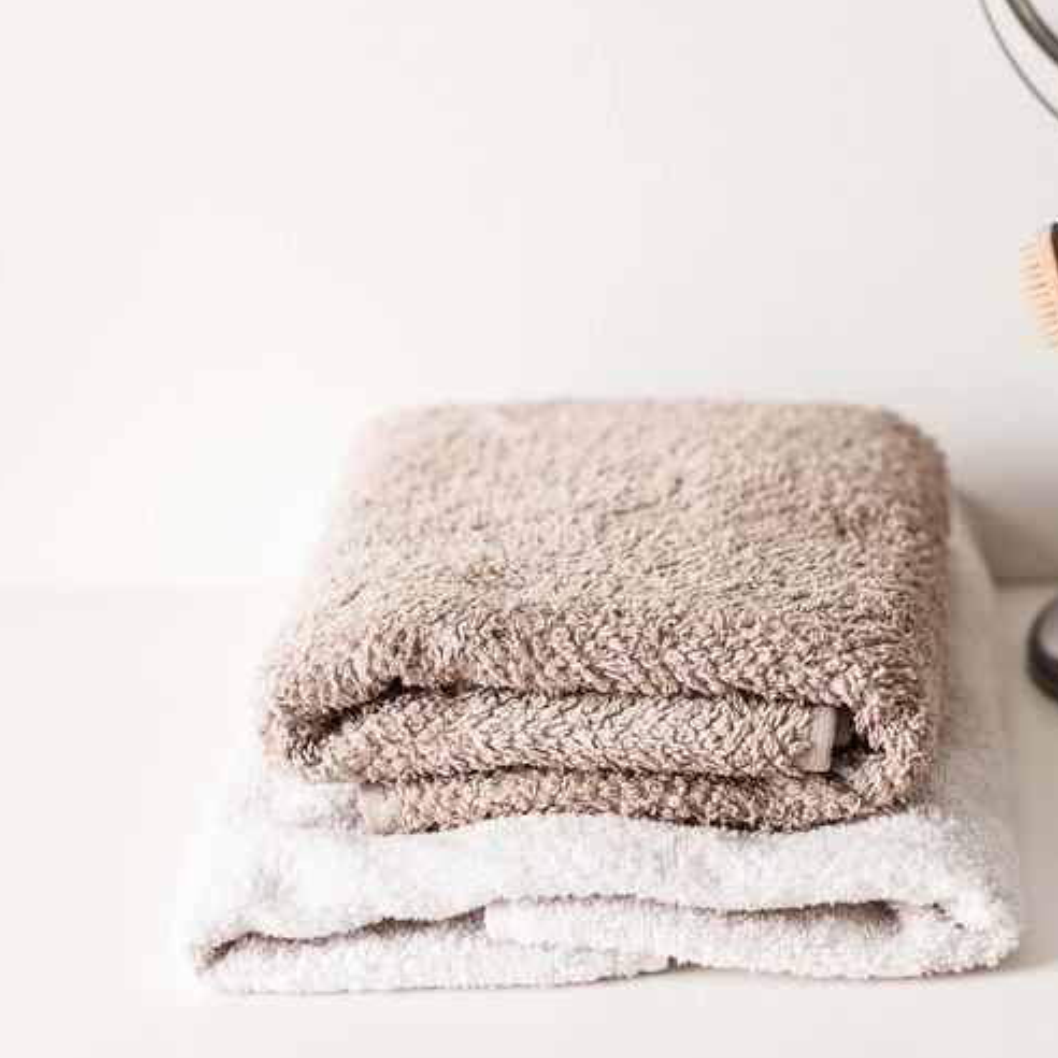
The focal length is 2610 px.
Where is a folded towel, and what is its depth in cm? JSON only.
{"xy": [613, 871], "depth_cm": 63.6}
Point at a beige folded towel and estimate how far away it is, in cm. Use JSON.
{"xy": [622, 613], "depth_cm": 65.5}
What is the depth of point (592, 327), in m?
0.87
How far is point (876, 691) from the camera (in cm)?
64.0
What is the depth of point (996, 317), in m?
0.87
